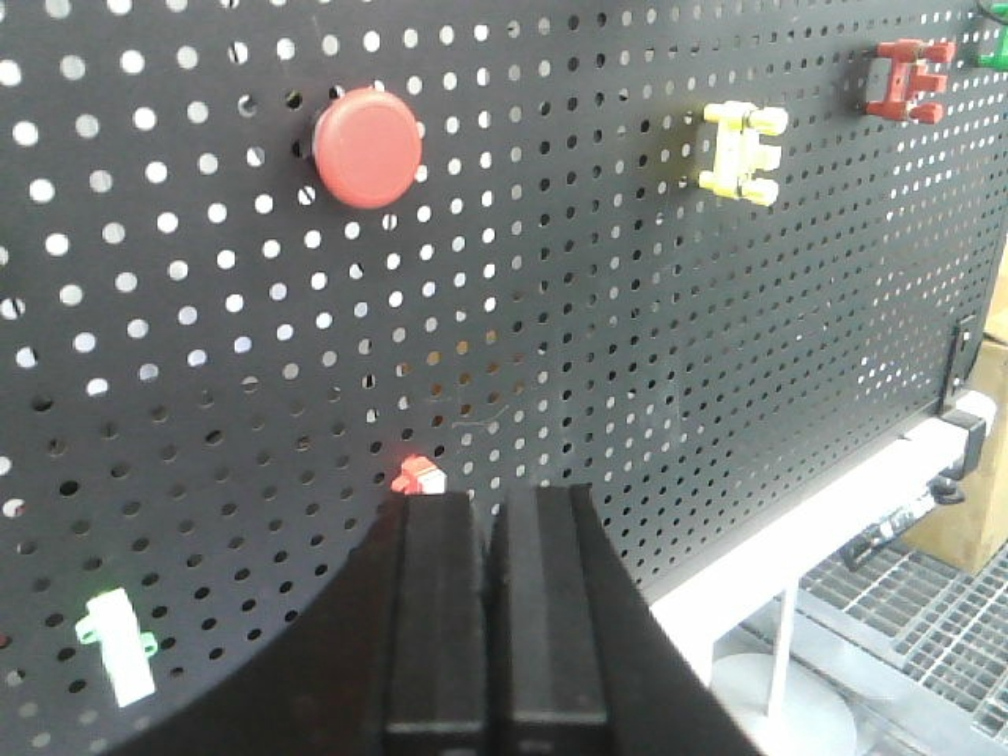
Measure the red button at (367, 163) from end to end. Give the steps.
Actual size ≈ 3.8 cm
Edge pixels: (367, 88), (367, 208)
Size in pixels = 208 - 88 = 120 px
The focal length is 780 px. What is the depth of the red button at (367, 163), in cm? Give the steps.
Depth = focal length · actual size / size in pixels = 780 · 3.8 / 120 = 24.7 cm
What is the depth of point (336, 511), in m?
0.322
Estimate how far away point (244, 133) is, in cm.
25.2
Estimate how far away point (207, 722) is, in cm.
6.4
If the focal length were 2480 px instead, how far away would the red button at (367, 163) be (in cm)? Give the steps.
Depth = focal length · actual size / size in pixels = 2480 · 3.8 / 120 = 78.5 cm
